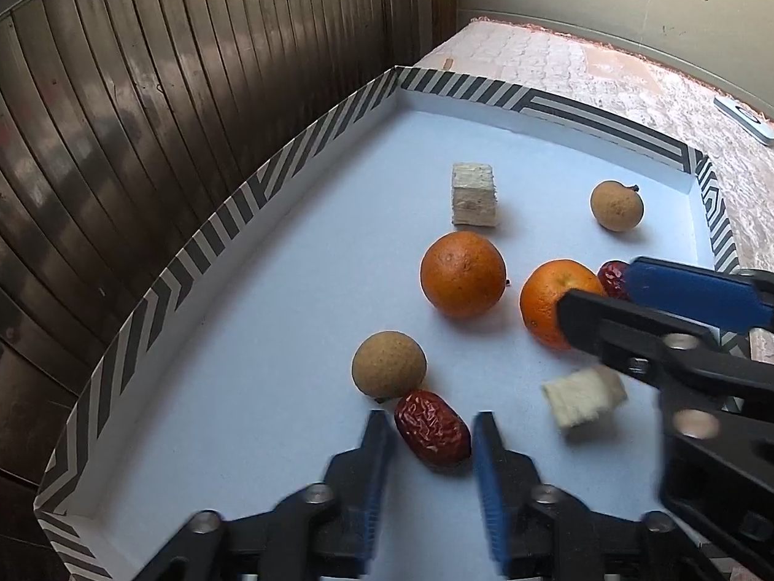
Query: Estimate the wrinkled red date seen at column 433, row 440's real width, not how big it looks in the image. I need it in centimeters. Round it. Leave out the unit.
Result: 2
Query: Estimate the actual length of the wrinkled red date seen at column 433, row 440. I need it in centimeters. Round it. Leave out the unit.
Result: 3
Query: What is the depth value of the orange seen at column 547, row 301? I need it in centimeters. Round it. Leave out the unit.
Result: 13
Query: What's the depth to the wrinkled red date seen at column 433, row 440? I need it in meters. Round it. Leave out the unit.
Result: 0.11
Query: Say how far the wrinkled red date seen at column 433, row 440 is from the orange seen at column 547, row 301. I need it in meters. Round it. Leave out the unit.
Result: 0.06
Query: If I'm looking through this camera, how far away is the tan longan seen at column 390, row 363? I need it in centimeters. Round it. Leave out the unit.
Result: 12
